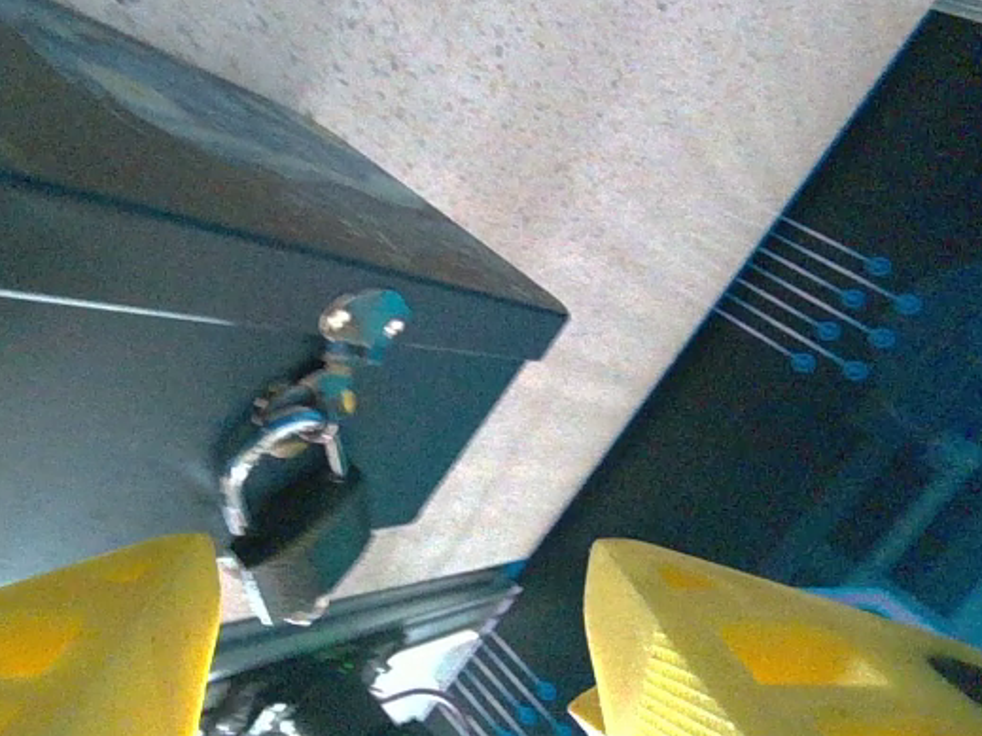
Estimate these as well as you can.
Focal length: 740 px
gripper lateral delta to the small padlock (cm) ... left by 2.2
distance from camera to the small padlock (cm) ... 15.3
